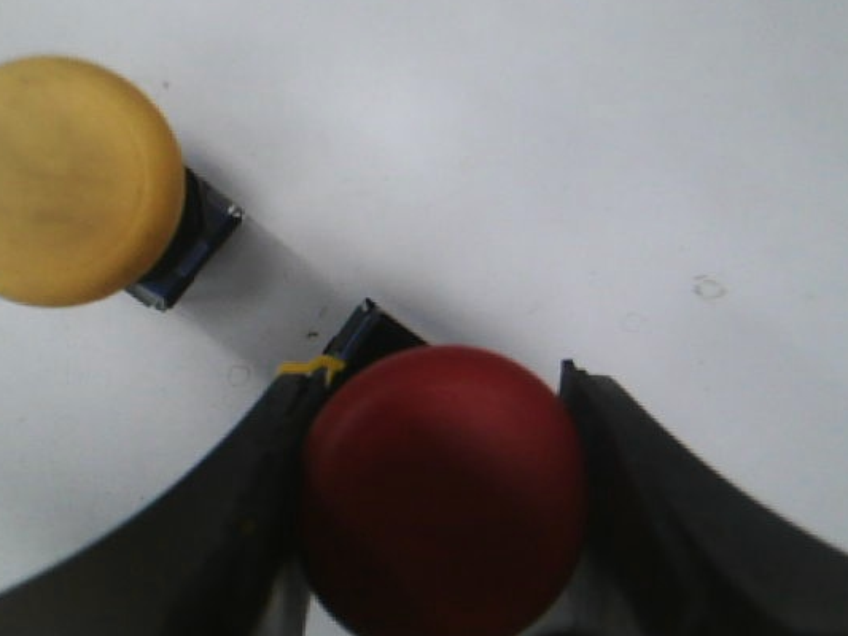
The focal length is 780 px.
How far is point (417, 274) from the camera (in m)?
0.203
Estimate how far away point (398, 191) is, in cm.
20.3
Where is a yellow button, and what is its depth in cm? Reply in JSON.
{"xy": [56, 180], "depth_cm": 11.9}
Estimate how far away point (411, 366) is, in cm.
10.3
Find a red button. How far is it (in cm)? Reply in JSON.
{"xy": [444, 498], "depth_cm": 9.6}
